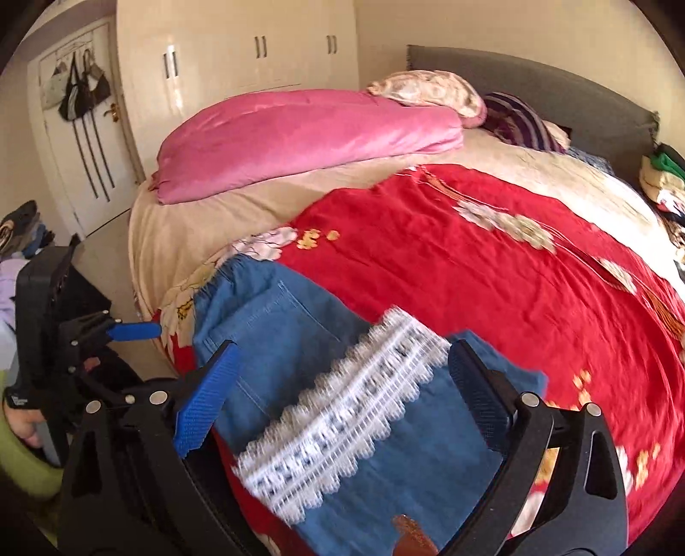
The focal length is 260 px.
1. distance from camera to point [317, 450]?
6.5 inches
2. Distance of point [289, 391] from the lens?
8.2 inches
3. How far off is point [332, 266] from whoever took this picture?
13.7 inches
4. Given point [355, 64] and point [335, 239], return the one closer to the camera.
point [335, 239]
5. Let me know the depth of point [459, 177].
22.2 inches
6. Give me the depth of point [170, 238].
17.5 inches
